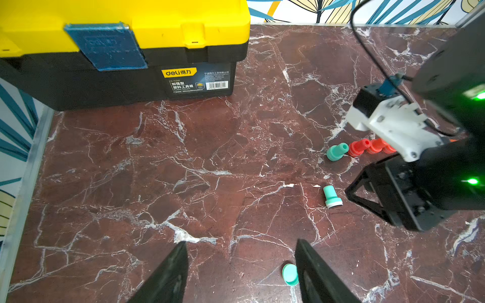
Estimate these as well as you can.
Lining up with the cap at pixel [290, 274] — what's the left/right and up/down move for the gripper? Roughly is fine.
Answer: Right: 7 cm, then down: 19 cm
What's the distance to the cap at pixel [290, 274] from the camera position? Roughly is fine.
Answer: About 26 cm
